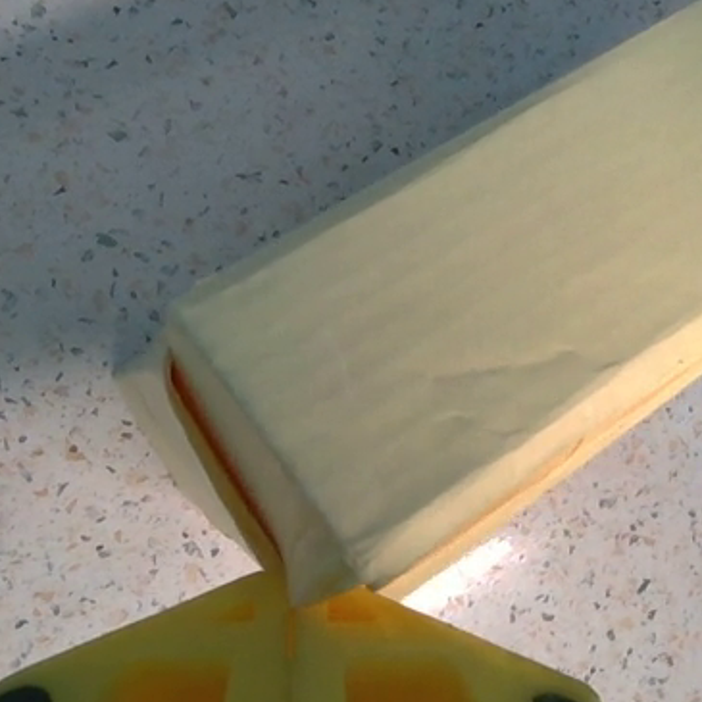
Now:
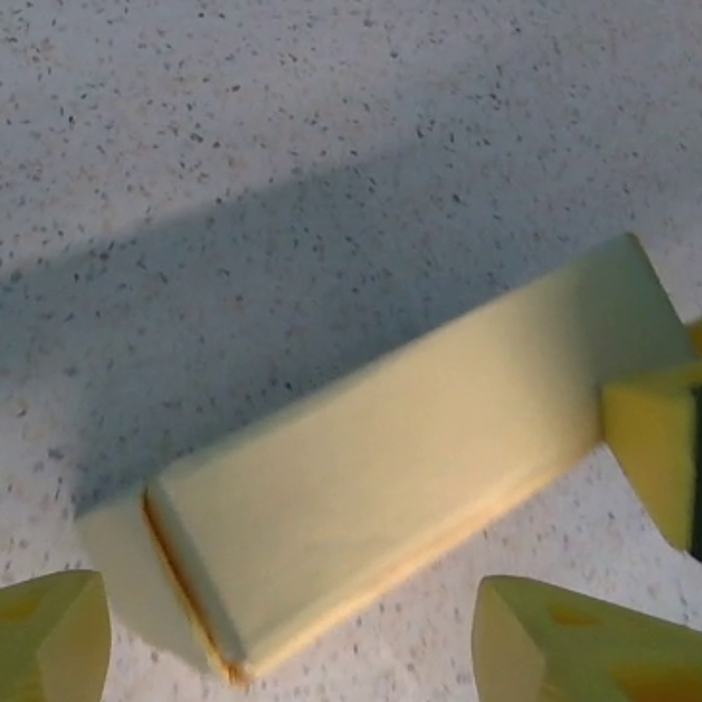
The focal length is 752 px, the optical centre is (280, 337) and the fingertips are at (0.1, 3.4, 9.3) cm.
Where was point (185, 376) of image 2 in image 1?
[264, 138]
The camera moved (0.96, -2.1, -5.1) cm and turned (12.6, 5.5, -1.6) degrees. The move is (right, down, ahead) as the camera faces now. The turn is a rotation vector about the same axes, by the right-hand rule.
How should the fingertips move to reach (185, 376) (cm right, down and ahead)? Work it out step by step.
Match in image 1: (264, 138)
Lens distortion: small
With the camera's turn undone = (264, 138) rotated by (-12.6, -5.5, 1.6) degrees = (196, 306)
Shift in y = 306 - 376 = -70 px
Pixels from centre = 306 - 337 = -31 px
Depth = (focal length × move down - pixels from centre × move ahead) / shift = (752 × (-2.1) - (-31) × (-5.1)) / (-70) = (-1579.2 - 158.1) / (-70) = -1737.3 / (-70) = 24.8 cm
Right of the camera = (x - centre x) × depth / focal length = (185 - 280) × 24.8 / 752 = -3.1 cm
Down from the camera = (y - centre y) × depth / focal length = (376 - 337) × 24.8 / 752 = 1.3 cm
From the fingertips = (right, down, depth) - fingertips = (-3.1, 1.3, 24.8) - (0.1, 3.4, 9.3) = (-3.2, -2.1, 15.5) cm
Between the fingers? no
